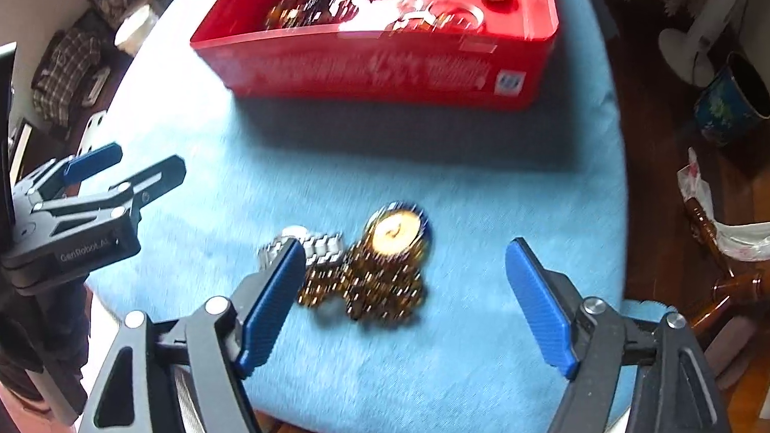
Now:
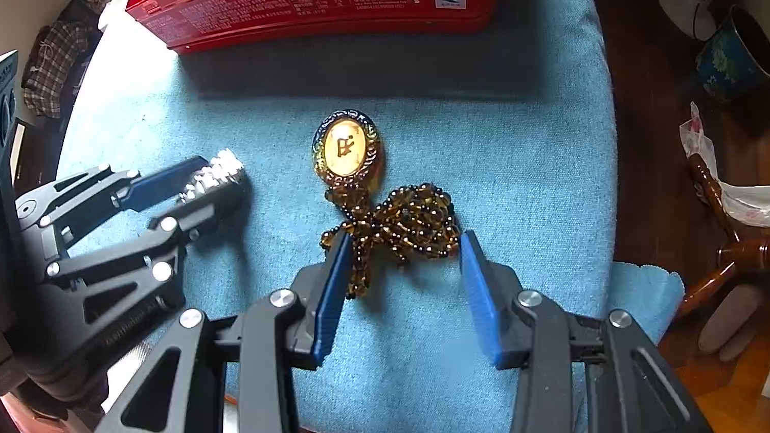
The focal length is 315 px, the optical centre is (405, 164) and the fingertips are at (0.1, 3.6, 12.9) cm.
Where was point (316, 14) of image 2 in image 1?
[389, 86]
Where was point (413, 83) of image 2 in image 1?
[473, 153]
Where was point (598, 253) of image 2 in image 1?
[613, 289]
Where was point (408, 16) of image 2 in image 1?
[469, 94]
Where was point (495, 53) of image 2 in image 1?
[537, 131]
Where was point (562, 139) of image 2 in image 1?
[588, 201]
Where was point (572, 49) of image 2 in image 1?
[596, 128]
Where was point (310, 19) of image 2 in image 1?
[383, 89]
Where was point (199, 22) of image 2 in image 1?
[270, 72]
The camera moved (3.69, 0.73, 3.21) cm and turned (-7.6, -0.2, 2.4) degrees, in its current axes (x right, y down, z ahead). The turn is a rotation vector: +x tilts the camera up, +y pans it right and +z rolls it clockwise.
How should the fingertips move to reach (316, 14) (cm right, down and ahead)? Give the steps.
Same point in image 1: (389, 86)
Lens distortion: too large to triangulate
Estimated depth ≈ 15.1 cm
Right of the camera ≈ -4.8 cm
Down from the camera ≈ -8.1 cm
From the fingertips = (right, down, depth) - fingertips = (-4.8, -8.1, 15.1) - (0.1, 3.6, 12.9) = (-4.9, -11.7, 2.2) cm
Between the fingers? no
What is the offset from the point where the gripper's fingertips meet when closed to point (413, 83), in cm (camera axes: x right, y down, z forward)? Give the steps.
Same point in image 1: (473, 153)
Lens distortion: small
With the camera's turn undone = (473, 153) rotated by (7.6, 0.2, -2.4) degrees = (474, 108)
Shift in x = 474 - 413 = 61 px
Pixels from centre = 474 - 405 = 69 px
Depth = (focal length × move right - pixels from centre × move ahead) / shift = (315 × 3.69 - 69 × 3.21) / 61 = (1162.35 - 221.49) / 61 = 940.86 / 61 = 15.4 cm
Right of the camera = (x - centre x) × depth / focal length = (413 - 405) × 15.4 / 315 = 0.4 cm
Down from the camera = (y - centre y) × depth / focal length = (83 - 164) × 15.4 / 315 = -4.0 cm
From the fingertips = (right, down, depth) - fingertips = (0.4, -4.0, 15.4) - (0.1, 3.6, 12.9) = (0.3, -7.6, 2.5) cm
Between the fingers? no
